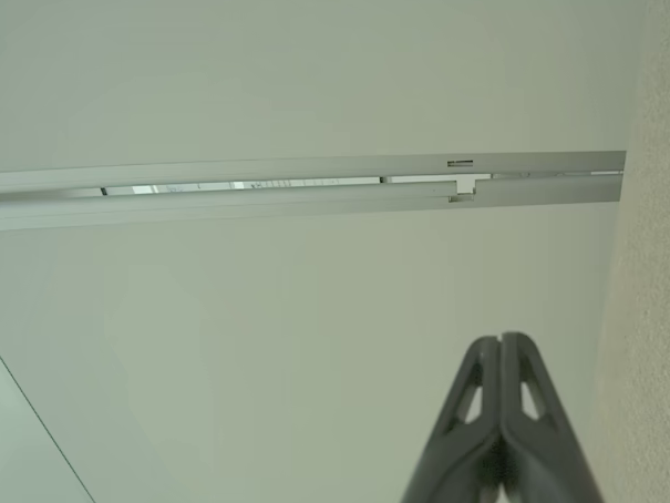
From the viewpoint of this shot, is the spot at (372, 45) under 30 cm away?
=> Nope.
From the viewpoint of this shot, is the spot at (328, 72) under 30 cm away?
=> Nope.
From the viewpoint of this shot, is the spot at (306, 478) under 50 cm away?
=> Nope.
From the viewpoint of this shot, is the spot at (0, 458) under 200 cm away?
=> Yep.
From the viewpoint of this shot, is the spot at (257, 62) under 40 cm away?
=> Nope.
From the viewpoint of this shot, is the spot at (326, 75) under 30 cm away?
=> Nope.
